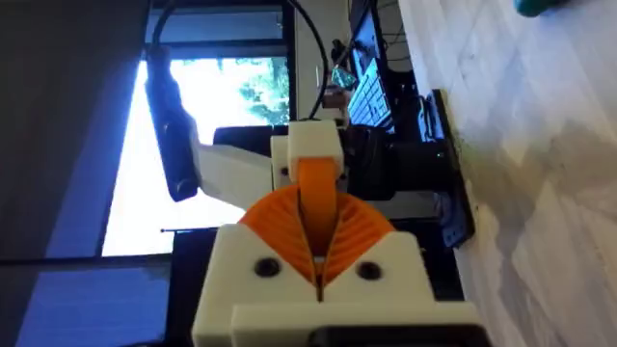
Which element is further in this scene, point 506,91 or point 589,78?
point 506,91

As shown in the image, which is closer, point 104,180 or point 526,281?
point 526,281

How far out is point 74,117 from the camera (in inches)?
91.00

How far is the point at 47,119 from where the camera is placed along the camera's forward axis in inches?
90.64

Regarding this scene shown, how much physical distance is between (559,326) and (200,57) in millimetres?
2871

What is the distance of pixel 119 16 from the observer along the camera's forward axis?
2522 mm

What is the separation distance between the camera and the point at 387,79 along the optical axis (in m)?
0.749

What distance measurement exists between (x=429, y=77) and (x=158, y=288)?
200.1 cm

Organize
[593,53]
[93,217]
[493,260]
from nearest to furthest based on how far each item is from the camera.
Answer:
[593,53] < [493,260] < [93,217]

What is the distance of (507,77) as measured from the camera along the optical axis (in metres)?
0.312

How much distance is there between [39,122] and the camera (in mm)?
2293

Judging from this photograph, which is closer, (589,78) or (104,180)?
(589,78)

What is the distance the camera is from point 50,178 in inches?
86.53

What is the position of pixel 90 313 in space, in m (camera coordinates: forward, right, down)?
(1.948, -1.231, 0.806)

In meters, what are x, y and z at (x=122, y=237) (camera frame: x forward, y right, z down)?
(2.134, -1.149, 0.419)

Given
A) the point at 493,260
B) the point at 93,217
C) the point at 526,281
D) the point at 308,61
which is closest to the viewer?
the point at 526,281

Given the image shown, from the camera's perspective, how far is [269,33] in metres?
2.781

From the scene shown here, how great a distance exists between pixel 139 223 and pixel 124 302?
18.02 inches

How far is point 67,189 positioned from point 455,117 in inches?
96.51

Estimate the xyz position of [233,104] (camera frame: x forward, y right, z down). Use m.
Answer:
(2.686, -0.600, -0.488)

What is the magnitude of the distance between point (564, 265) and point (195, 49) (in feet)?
9.474

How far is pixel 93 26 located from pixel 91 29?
29 mm

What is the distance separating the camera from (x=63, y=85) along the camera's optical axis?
236.6 centimetres
